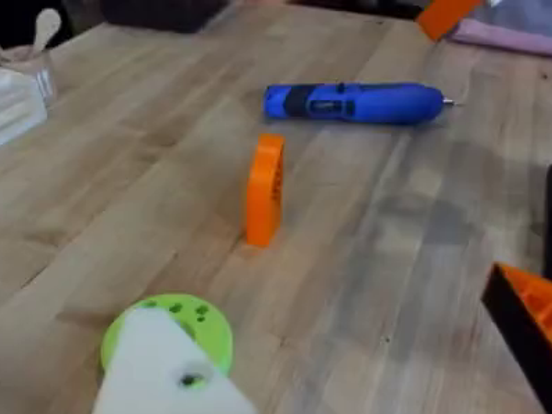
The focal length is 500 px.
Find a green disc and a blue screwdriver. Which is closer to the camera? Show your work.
Green disc: pixel (194, 313), depth ≈ 36.9 cm
Blue screwdriver: pixel (364, 103), depth ≈ 58.6 cm
Comparison: 36.9 < 58.6
Closer to the camera: green disc
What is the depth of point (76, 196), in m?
0.51
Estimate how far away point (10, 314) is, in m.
0.40
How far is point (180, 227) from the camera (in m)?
0.47
